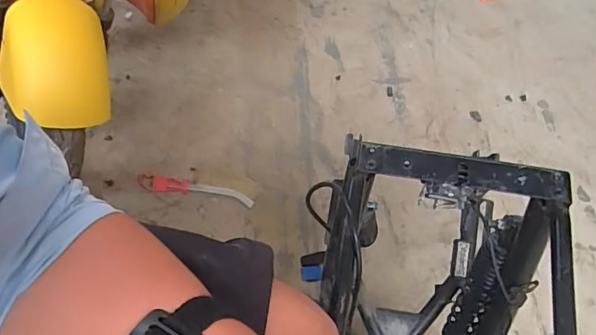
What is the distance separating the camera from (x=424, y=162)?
0.49 metres

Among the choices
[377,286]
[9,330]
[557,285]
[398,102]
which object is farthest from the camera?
[398,102]

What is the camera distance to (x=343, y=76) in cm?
113.3

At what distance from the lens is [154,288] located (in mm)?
277

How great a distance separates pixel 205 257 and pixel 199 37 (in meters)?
0.90

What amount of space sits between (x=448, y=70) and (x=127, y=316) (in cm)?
106.2

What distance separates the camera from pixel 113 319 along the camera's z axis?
0.26m

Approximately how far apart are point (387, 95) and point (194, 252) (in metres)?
0.85

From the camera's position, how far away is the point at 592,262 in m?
0.96

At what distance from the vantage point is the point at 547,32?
1271 mm

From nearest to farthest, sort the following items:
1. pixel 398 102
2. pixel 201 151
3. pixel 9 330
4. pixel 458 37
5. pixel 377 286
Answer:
pixel 9 330, pixel 377 286, pixel 201 151, pixel 398 102, pixel 458 37

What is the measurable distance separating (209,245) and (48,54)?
473 millimetres

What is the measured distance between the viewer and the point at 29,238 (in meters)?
0.27

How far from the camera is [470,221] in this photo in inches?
29.07

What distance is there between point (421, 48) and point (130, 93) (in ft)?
2.33

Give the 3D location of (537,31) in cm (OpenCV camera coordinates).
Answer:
(62.8, -35.5, 126.4)

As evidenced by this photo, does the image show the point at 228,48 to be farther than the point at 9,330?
Yes

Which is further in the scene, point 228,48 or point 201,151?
point 228,48

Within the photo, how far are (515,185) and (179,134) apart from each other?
0.72 metres

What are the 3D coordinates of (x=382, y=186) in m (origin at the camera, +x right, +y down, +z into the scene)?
(0.180, 0.041, 1.023)

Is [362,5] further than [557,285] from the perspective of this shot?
Yes

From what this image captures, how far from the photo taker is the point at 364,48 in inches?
47.05

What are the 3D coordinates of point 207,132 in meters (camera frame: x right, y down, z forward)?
(-0.194, -0.075, 1.038)
